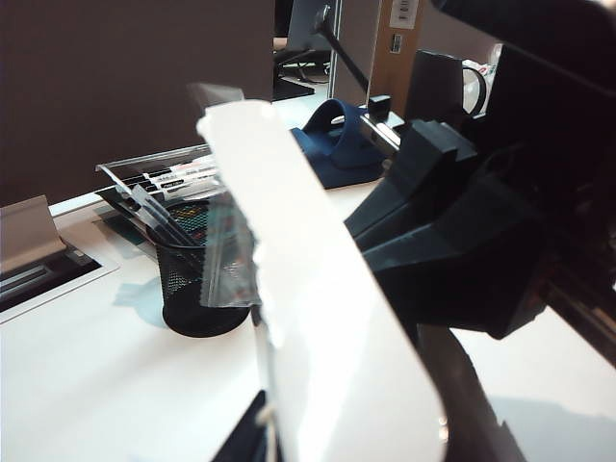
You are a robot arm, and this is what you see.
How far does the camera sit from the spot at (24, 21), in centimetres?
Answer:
44.4 cm
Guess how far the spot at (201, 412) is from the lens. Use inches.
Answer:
13.2 in
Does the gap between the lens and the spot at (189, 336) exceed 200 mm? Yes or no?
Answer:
Yes
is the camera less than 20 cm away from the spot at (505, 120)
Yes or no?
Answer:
Yes
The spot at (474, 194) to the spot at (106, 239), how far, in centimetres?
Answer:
49.2 cm
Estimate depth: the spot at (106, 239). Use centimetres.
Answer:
52.8 cm
